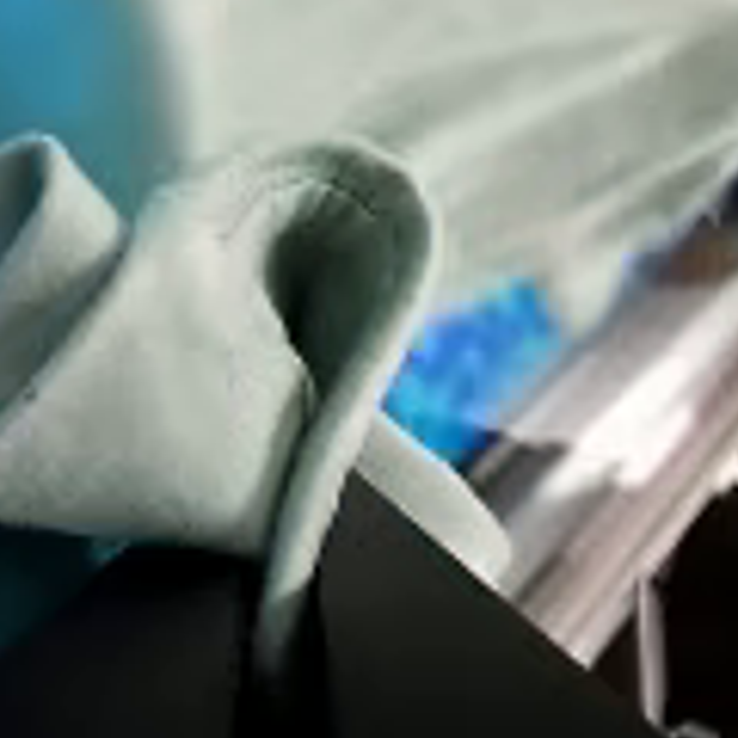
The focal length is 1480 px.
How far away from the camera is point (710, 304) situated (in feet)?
2.769

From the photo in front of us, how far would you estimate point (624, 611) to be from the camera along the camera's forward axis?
778 mm

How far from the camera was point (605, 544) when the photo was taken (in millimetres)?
794

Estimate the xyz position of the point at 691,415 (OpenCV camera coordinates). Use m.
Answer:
(0.189, 0.027, 0.885)

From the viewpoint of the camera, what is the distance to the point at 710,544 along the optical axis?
81.6cm

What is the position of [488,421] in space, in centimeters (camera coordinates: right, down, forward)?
(5.3, 2.3, 66.7)

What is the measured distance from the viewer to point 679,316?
32.02 inches

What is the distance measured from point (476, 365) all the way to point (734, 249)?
10.89 inches

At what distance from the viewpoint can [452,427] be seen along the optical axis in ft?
2.104

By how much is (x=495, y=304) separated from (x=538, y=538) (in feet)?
0.457

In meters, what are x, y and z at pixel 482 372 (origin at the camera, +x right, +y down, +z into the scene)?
(0.049, 0.001, 0.650)

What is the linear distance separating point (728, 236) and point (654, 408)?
0.110 meters

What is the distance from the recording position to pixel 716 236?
0.832 meters

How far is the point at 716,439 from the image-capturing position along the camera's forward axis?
2.879ft

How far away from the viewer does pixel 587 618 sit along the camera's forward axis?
0.755 m

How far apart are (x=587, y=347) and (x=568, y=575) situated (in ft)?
0.401
